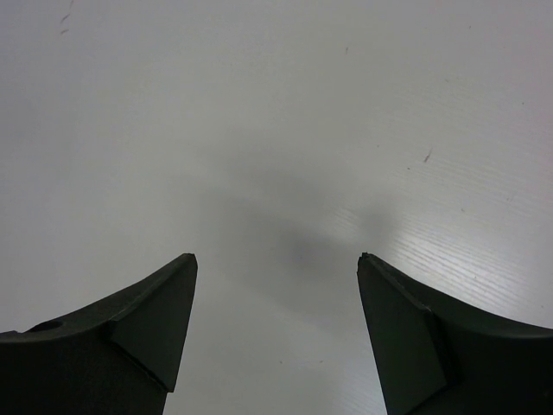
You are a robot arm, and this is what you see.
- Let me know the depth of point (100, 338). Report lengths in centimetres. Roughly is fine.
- 7 cm
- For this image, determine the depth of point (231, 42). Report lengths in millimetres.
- 370 mm
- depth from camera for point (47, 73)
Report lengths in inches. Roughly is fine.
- 17 in
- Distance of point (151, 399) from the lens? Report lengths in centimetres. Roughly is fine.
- 10 cm
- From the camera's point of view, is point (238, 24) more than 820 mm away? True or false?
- false
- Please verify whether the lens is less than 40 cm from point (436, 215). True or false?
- true
